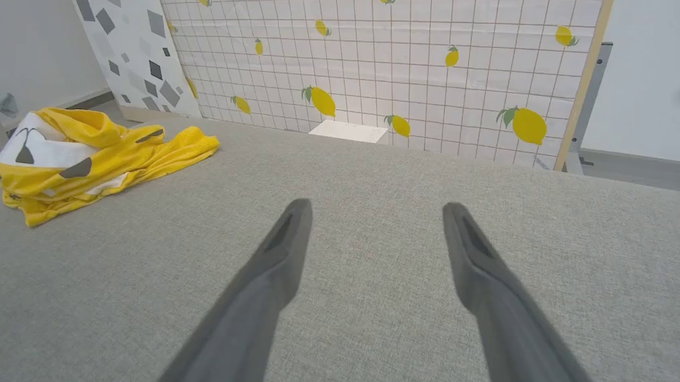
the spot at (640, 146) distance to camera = 83 cm
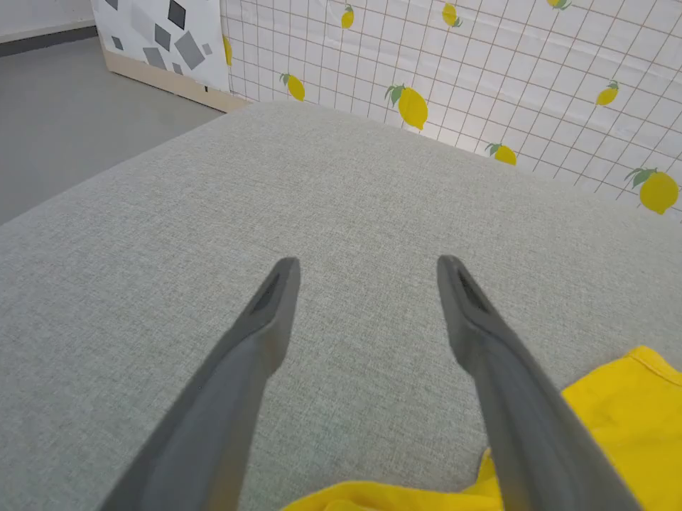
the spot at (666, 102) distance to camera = 62 cm
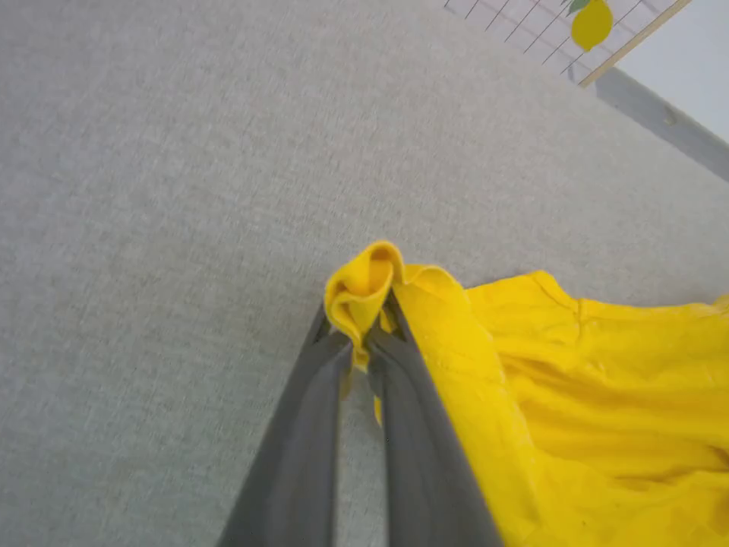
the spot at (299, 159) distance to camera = 19 cm
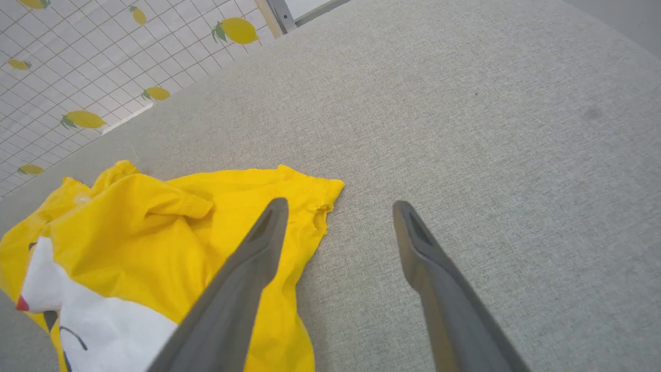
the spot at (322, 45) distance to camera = 32 cm
